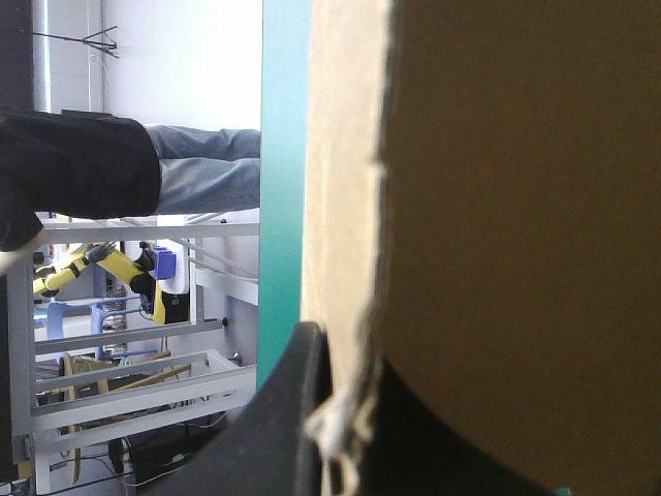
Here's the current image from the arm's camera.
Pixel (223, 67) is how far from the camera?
277.0 cm.
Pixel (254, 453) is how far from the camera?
6.8 cm.
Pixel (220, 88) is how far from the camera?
281.9 cm.
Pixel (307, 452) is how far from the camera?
6.8 cm.
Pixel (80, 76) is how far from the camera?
451.5 cm.
